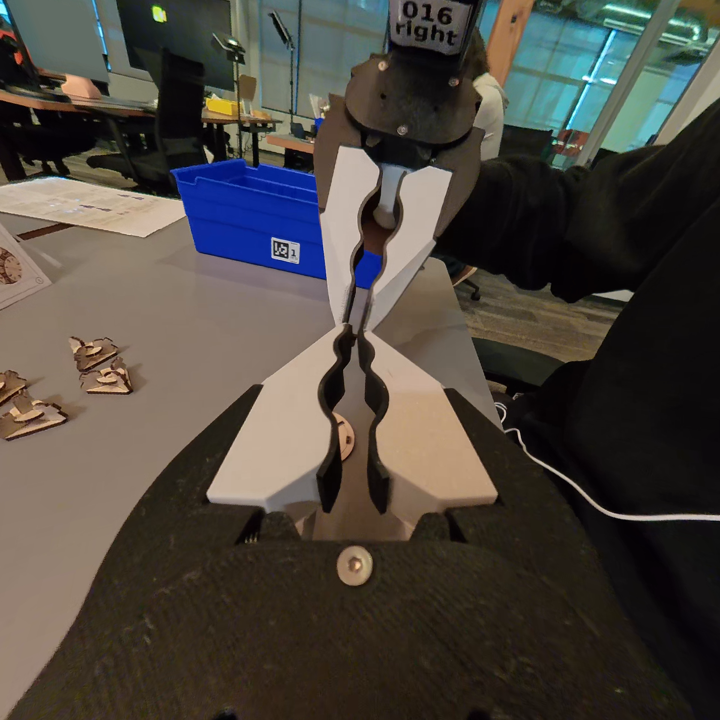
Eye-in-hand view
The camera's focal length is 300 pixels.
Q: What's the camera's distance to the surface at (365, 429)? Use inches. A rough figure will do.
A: 10
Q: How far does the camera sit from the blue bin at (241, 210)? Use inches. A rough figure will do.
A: 15
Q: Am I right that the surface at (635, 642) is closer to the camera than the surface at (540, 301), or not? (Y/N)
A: Y
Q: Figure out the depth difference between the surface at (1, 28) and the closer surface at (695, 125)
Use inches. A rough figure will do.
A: 52
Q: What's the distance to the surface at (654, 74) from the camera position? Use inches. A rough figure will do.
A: 123
